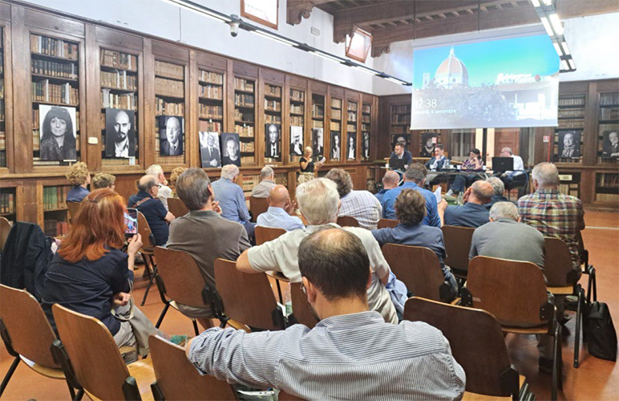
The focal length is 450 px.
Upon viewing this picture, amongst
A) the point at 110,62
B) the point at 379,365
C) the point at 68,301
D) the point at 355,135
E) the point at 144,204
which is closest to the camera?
the point at 379,365

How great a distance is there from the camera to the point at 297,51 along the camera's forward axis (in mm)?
11062

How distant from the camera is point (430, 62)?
11.2 meters

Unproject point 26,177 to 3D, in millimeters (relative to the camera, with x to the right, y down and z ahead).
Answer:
(-3721, -300, 5957)

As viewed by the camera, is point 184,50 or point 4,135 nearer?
point 4,135

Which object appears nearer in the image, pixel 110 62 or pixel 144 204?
pixel 144 204

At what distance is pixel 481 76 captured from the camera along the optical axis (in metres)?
10.7

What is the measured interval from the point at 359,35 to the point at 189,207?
11.0 meters

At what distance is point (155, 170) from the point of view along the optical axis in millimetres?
6230

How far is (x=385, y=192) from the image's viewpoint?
5.20 metres

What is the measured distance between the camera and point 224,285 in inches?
102

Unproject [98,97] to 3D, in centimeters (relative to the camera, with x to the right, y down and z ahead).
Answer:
(-314, -153, 675)

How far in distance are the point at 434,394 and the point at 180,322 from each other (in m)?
3.15

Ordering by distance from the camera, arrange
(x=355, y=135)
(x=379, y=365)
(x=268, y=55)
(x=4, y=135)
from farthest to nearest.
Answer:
(x=355, y=135), (x=268, y=55), (x=4, y=135), (x=379, y=365)

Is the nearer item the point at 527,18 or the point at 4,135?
the point at 4,135

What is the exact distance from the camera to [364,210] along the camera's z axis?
432 centimetres

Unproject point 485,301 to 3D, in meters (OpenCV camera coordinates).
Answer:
(1.02, 0.59, 2.64)

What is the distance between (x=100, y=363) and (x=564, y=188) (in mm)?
12432

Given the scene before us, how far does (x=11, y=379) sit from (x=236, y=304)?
1.58m

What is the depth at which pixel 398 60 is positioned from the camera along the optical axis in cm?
1416

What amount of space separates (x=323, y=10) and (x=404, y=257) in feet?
34.8

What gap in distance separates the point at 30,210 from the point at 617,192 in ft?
40.5

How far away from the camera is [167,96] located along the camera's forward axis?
802cm
